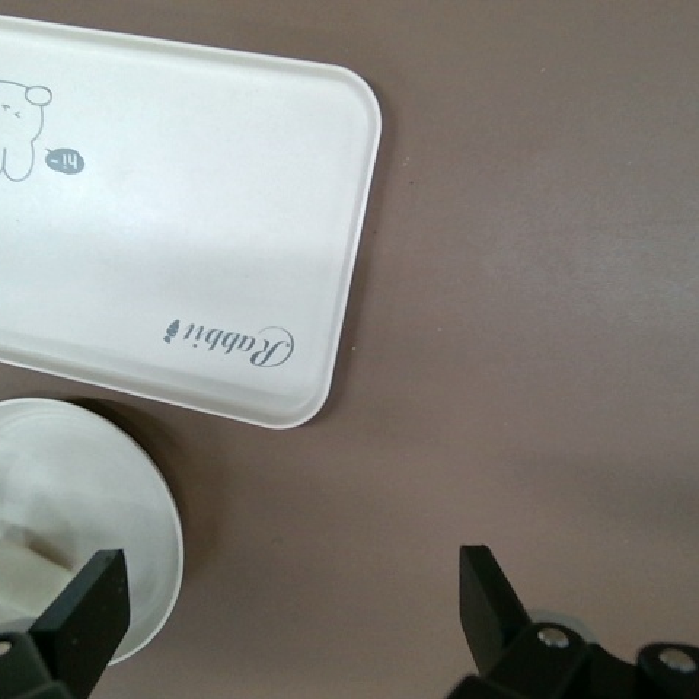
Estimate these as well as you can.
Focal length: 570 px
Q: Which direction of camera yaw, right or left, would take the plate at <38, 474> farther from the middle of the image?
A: Right
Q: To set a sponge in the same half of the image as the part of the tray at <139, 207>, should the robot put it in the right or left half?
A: Left
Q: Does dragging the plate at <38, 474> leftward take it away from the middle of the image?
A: Yes
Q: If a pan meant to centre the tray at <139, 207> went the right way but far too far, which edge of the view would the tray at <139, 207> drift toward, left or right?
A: Right
